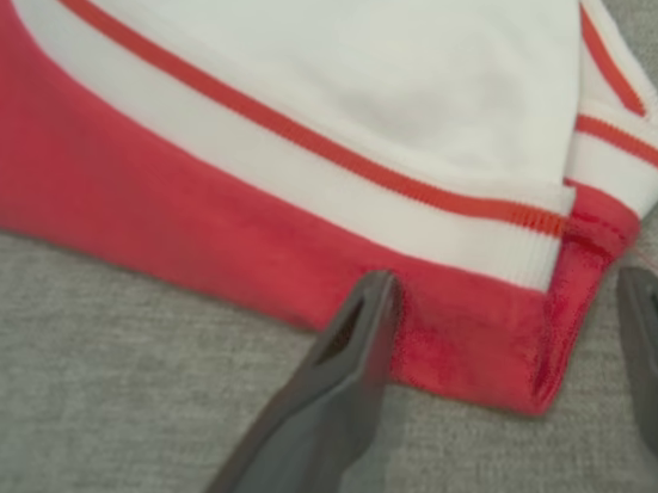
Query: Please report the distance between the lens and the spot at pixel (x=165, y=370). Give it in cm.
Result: Around 11.5 cm
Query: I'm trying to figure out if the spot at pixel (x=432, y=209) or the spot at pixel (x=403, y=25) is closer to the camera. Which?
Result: The spot at pixel (x=432, y=209)
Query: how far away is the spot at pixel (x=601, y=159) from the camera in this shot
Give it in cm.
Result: Around 10.7 cm
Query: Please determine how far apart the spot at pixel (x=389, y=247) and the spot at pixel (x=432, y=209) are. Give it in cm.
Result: Around 1.1 cm
